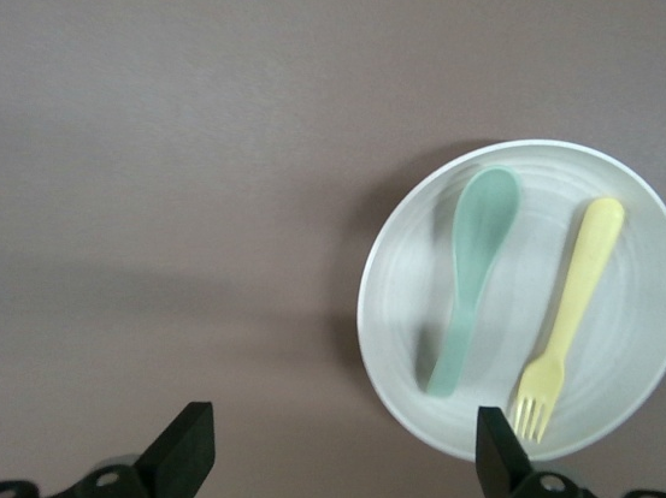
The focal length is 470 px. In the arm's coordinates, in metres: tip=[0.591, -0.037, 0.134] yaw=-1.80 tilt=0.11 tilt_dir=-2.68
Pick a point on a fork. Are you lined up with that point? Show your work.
Fork: pixel (541, 384)
Spot straight below the gripper: (344, 321)
Offset right in the image ≈ 0.127 m
Offset up in the image ≈ -0.046 m
Image right, in the arm's axes = (cos(yaw), sin(yaw)) = (cos(-1.80), sin(-1.80)) = (-0.227, -0.974)
Image up, in the arm's axes = (-sin(yaw), cos(yaw)) = (0.974, -0.227)
Move = offset right * image right + offset up * image up = 0.127 * (-0.227, -0.974) + (-0.046) * (0.974, -0.227) = (-0.074, -0.113) m
Goal = tip + move = (0.591, -0.037) + (-0.074, -0.113) = (0.517, -0.150) m
Length of the move = sqrt((-0.074)^2 + (-0.113)^2) = 0.135 m
Lined up (within 0.02 m)? 0.135 >= 0.02, so no
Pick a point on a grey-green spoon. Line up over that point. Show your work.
Grey-green spoon: pixel (487, 205)
Spot straight below the gripper: (344, 321)
Offset right in the image ≈ 0.084 m
Offset up in the image ≈ 0.072 m
Image right, in the arm's axes = (cos(yaw), sin(yaw)) = (cos(-1.80), sin(-1.80)) = (-0.227, -0.974)
Image up, in the arm's axes = (-sin(yaw), cos(yaw)) = (0.974, -0.227)
Move = offset right * image right + offset up * image up = 0.084 * (-0.227, -0.974) + 0.072 * (0.974, -0.227) = (0.051, -0.098) m
Goal = tip + move = (0.591, -0.037) + (0.051, -0.098) = (0.642, -0.135) m
Length of the move = sqrt(0.051^2 + (-0.098)^2) = 0.110 m
Lined up already (within 0.02 m)? 0.110 >= 0.02, so no
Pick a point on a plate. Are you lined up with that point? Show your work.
Plate: pixel (626, 342)
Spot straight below the gripper: (344, 321)
Offset right in the image ≈ 0.185 m
Offset up in the image ≈ -0.021 m
Image right, in the arm's axes = (cos(yaw), sin(yaw)) = (cos(-1.80), sin(-1.80)) = (-0.227, -0.974)
Image up, in the arm's axes = (-sin(yaw), cos(yaw)) = (0.974, -0.227)
Move = offset right * image right + offset up * image up = 0.185 * (-0.227, -0.974) + (-0.021) * (0.974, -0.227) = (-0.062, -0.175) m
Goal = tip + move = (0.591, -0.037) + (-0.062, -0.175) = (0.529, -0.212) m
Length of the move = sqrt((-0.062)^2 + (-0.175)^2) = 0.186 m
Lined up (within 0.02 m)? 0.186 >= 0.02, so no
